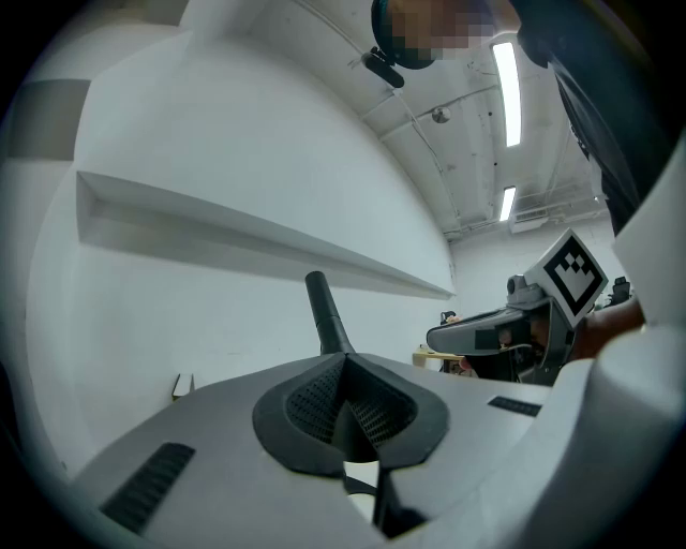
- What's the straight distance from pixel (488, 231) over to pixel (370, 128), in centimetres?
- It comes to 398.7 cm.
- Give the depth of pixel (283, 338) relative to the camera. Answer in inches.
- The depth is 23.6 in.
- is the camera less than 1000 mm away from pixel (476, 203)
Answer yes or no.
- No
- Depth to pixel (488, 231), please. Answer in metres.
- Depth: 3.299 m.
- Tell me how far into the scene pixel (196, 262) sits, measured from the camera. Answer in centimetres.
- Roughly 42.3 cm from the viewpoint.
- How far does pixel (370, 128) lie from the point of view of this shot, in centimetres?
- Depth: 133.3 cm.
